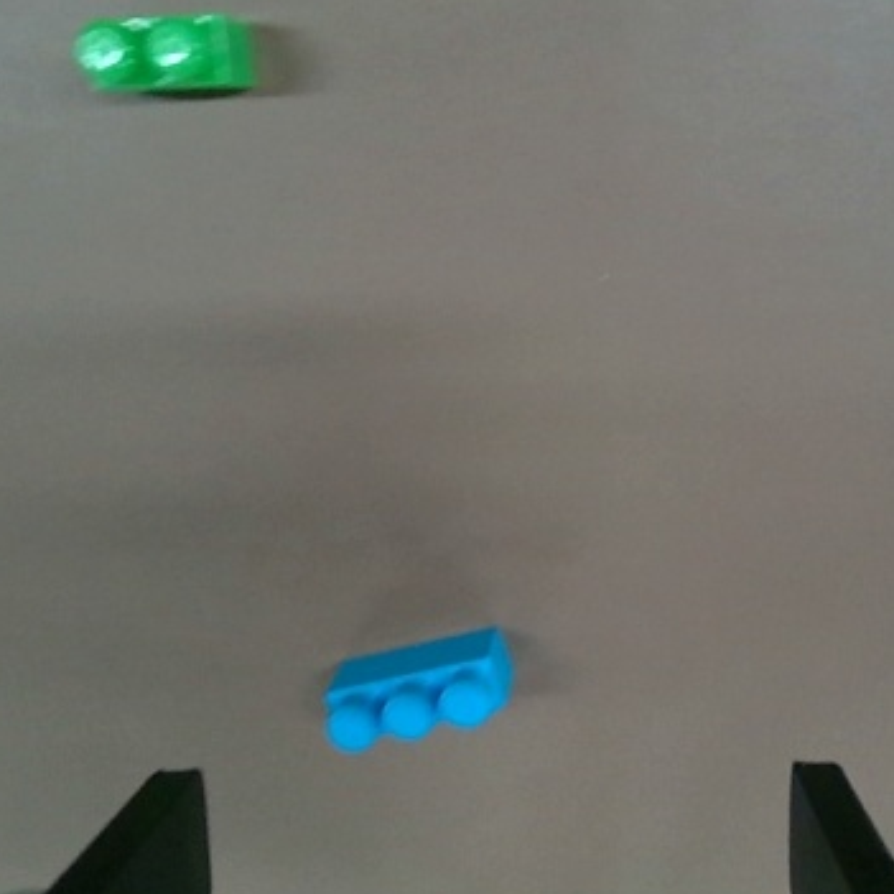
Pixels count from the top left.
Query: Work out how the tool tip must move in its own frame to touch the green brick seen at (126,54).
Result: Left 19.2 cm; up 20.0 cm; forward 30.3 cm.
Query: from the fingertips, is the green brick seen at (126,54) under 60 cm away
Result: Yes.
